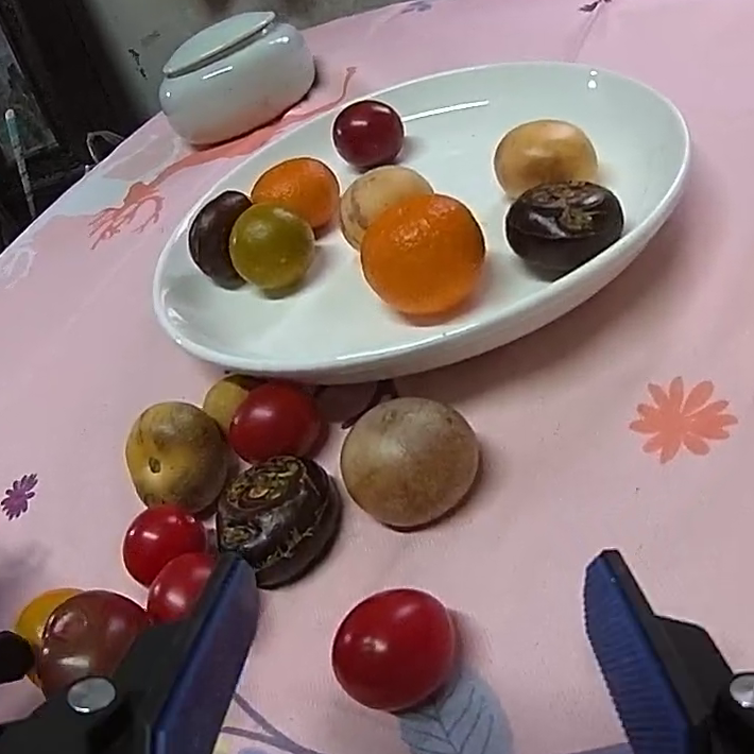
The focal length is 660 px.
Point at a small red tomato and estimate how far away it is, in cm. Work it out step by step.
Pixel: (393, 647)
Endpoints: (332, 649), (456, 649)
Size in the image = 456 - 332 = 124 px
Physical size ≈ 3.0 cm
Distance = focal length * physical size / size in the image = 660 * 3.0 / 124 = 16.0 cm
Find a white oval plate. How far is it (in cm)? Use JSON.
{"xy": [328, 331], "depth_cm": 26.4}
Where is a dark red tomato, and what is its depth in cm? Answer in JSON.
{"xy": [370, 130], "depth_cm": 33.7}
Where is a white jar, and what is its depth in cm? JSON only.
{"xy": [246, 67], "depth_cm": 46.2}
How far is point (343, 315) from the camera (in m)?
0.269
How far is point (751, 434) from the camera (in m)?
0.178
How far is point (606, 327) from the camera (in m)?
0.227
